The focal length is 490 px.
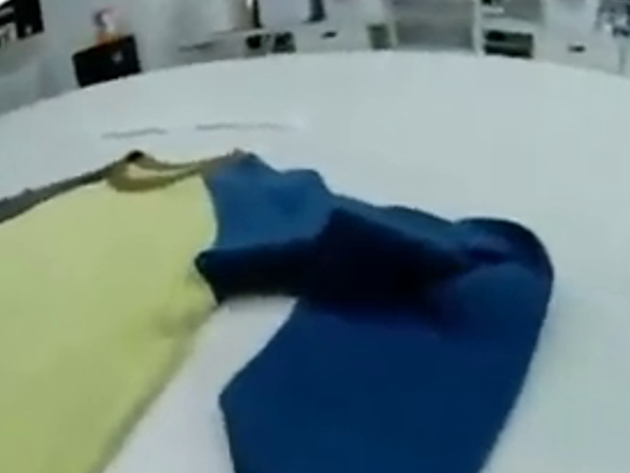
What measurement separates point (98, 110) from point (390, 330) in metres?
0.865

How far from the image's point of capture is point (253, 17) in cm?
261.7

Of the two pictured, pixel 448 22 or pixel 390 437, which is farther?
pixel 448 22

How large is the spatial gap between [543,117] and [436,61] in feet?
1.315

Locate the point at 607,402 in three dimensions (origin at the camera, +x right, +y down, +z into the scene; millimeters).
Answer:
(104, 54, 144)

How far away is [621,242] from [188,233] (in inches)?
9.87

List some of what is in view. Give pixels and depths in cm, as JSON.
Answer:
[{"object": "blue sleeve", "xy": [376, 367], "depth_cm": 17.1}]

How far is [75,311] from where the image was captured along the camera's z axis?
0.235m

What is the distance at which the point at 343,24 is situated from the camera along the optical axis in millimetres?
2293

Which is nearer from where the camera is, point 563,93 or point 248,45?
point 563,93

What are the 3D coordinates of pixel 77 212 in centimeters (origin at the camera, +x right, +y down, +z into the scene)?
(-19.0, -2.9, 36.5)

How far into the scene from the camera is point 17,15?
116.88 inches

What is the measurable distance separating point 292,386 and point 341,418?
24 millimetres

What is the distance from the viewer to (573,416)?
0.142 m

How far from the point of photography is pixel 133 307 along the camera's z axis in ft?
0.746

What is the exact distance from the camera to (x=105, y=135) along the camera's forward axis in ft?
2.083

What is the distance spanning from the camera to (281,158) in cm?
40.6

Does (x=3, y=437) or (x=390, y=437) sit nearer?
(x=390, y=437)
